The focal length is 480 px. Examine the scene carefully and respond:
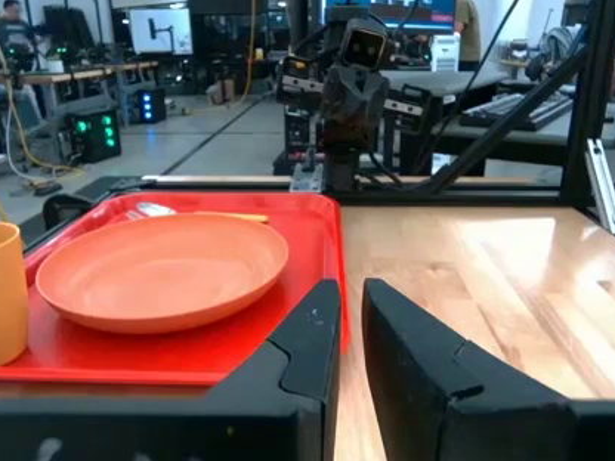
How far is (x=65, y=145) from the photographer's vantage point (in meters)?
4.227

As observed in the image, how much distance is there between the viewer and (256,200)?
737 millimetres

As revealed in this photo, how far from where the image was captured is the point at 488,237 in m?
0.634

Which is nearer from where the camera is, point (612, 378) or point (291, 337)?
point (291, 337)

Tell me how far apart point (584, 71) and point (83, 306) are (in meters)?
0.746

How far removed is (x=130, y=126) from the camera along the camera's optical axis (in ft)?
18.379

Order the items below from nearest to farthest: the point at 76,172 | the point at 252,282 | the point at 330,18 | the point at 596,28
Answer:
1. the point at 252,282
2. the point at 330,18
3. the point at 596,28
4. the point at 76,172

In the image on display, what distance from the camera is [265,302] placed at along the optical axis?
479mm

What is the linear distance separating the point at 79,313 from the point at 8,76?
13.779 ft

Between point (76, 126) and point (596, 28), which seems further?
point (76, 126)

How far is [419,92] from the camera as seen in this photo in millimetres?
577

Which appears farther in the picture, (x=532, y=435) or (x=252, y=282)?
(x=252, y=282)

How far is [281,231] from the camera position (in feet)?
2.179

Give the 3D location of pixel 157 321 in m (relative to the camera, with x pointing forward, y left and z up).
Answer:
(0.388, 0.122, -0.074)

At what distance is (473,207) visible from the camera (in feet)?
2.445

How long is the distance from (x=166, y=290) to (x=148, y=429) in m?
0.477

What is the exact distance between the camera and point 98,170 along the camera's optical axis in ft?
13.007

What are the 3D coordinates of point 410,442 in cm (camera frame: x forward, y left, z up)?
(7.4, -1.6, -3.3)

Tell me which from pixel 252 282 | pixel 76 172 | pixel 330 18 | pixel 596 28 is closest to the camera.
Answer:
pixel 252 282

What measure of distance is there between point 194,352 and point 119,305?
0.357ft

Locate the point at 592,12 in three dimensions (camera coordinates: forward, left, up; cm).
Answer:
(69.2, -41.7, 31.9)

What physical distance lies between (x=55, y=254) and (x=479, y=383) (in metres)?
0.514

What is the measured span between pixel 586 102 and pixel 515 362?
0.511 meters
